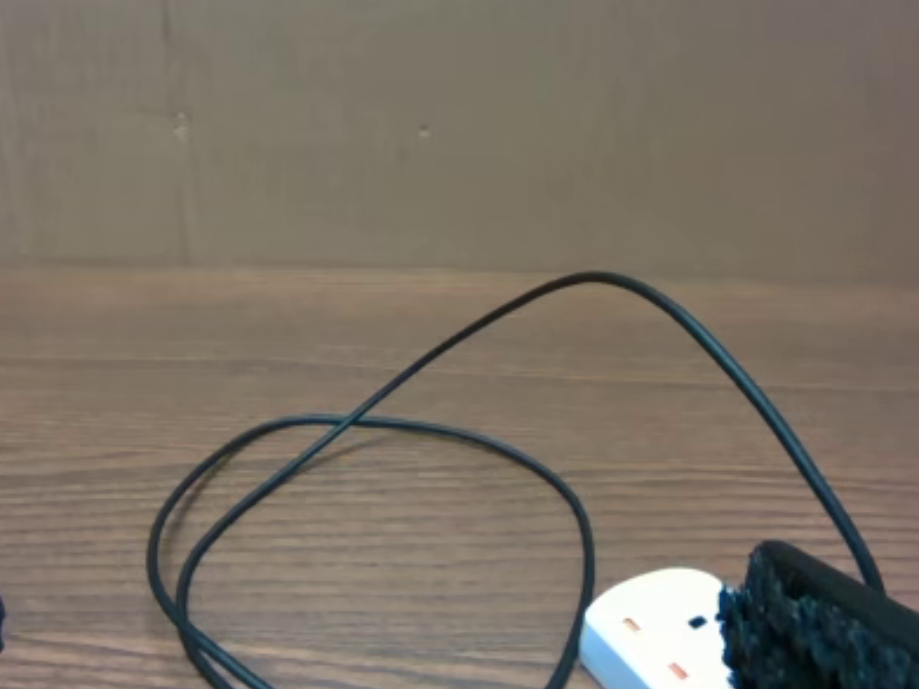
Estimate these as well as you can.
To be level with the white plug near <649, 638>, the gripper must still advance 13 centimeters.
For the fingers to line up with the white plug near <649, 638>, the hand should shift 10 centimeters right.
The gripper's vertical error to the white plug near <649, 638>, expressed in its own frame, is 16 centimeters down.
